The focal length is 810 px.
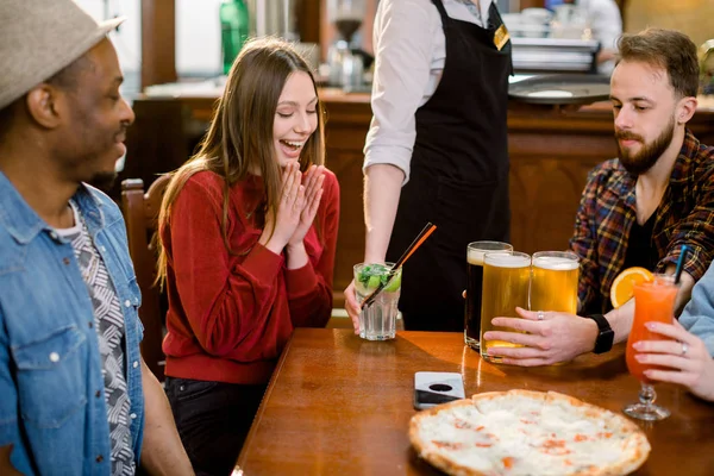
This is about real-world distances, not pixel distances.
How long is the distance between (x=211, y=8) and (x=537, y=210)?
238 centimetres

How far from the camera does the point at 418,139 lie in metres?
2.27

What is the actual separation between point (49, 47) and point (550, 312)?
3.05 ft

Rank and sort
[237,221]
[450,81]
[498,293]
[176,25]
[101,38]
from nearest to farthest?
[101,38] < [498,293] < [237,221] < [450,81] < [176,25]

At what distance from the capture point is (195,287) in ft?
5.56

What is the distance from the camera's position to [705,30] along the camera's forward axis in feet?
18.4

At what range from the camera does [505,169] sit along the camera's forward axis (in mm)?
2402

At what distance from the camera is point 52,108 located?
3.73 feet

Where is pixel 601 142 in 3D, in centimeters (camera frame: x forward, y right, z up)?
(317, 96, 38)

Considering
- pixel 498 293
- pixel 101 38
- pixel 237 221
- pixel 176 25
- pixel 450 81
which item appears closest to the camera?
pixel 101 38

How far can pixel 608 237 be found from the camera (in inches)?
78.8

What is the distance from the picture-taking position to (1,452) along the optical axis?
113 cm

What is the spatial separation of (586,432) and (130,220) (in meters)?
1.21

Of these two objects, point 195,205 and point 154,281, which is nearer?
point 195,205

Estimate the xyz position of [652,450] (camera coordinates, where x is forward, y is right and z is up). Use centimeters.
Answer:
(114, 42, -30)

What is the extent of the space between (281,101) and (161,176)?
0.46 metres

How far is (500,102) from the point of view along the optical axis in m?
2.32

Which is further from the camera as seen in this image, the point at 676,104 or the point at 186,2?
the point at 186,2

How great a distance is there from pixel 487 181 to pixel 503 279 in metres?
0.88

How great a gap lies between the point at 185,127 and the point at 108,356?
2.37 meters

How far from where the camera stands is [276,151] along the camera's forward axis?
183 cm

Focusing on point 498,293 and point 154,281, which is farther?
point 154,281

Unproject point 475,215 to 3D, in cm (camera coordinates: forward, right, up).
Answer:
(234, 34, 6)
